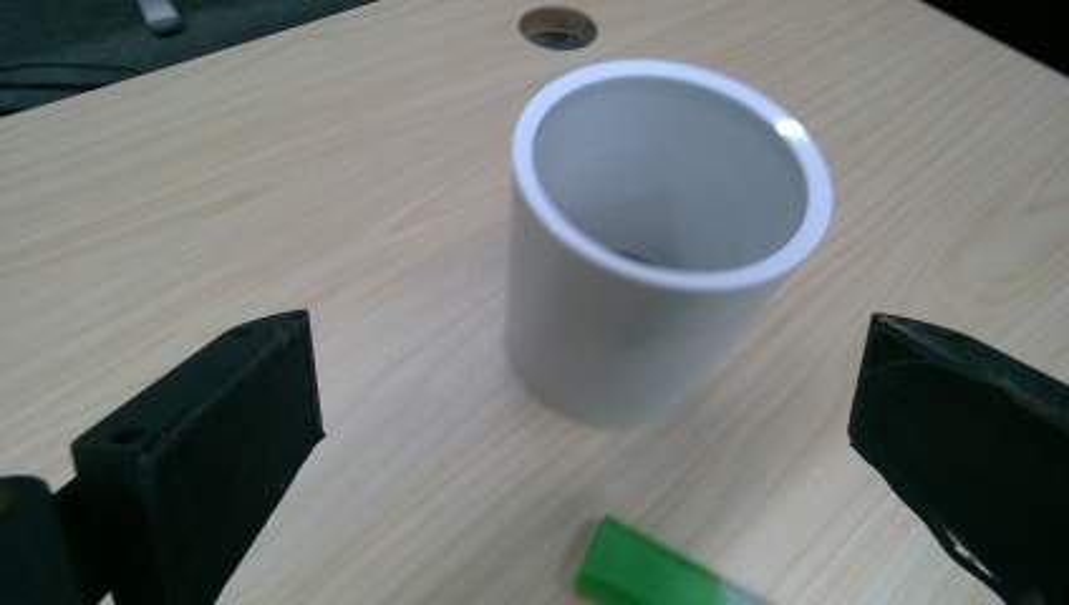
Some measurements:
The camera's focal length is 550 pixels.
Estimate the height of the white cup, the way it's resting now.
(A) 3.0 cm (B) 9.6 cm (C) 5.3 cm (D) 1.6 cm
(B)
